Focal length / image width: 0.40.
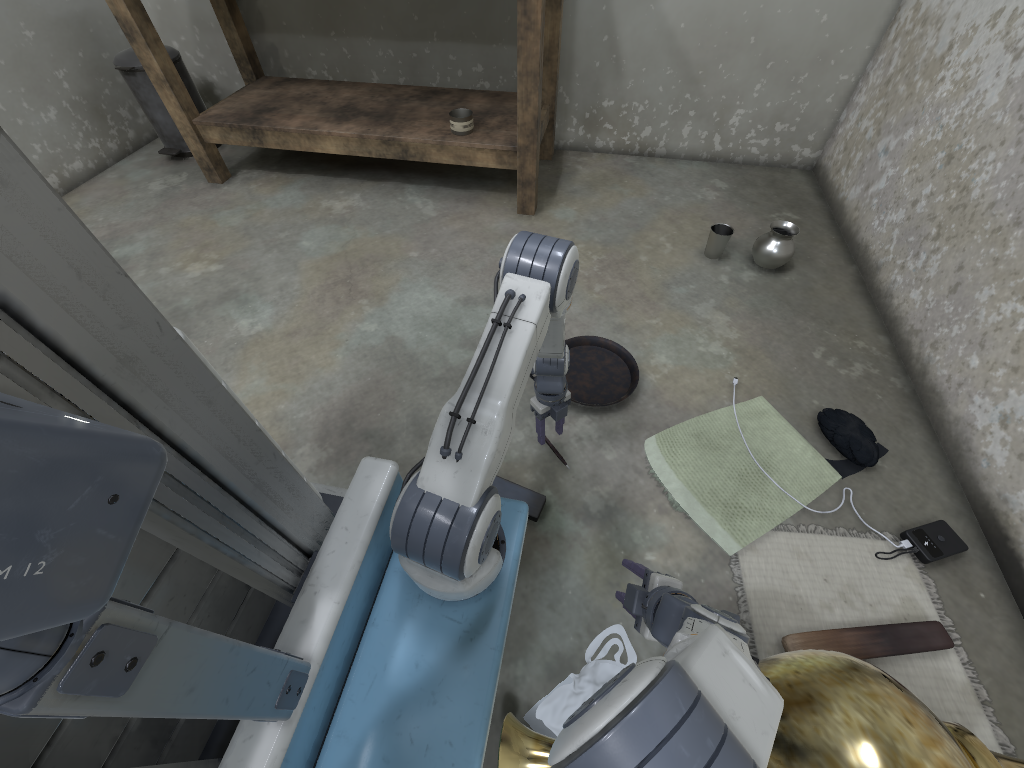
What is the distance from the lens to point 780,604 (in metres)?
0.83

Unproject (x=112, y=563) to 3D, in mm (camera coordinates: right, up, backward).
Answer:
(-149, -67, -161)

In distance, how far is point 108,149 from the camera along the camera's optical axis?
1.96 m

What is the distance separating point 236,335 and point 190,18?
67.45 inches

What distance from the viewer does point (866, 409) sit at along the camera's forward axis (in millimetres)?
1114

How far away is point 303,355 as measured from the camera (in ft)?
4.09

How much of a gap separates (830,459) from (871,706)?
2.130 feet

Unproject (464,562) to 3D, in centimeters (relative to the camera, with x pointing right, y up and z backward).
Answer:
(-5.1, -19.1, -46.3)

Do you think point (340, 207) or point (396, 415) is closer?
point (396, 415)

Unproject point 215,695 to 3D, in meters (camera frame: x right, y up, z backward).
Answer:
(-0.209, -0.219, -0.305)

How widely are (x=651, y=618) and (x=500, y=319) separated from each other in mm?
412

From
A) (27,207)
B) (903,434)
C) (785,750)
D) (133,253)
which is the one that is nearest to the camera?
(27,207)

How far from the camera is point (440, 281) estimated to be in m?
1.45

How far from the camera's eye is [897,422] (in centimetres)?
108.9

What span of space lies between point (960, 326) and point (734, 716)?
1292 mm

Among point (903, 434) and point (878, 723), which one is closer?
point (878, 723)

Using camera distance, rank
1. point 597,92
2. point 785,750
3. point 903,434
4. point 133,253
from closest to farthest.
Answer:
point 785,750 → point 903,434 → point 133,253 → point 597,92

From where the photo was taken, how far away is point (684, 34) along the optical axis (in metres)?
1.64

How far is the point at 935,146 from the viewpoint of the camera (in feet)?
3.98

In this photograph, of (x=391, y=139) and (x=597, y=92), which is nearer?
(x=391, y=139)

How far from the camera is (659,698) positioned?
0.690 ft

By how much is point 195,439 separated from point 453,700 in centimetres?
38.7

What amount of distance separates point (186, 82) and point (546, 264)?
7.569 ft
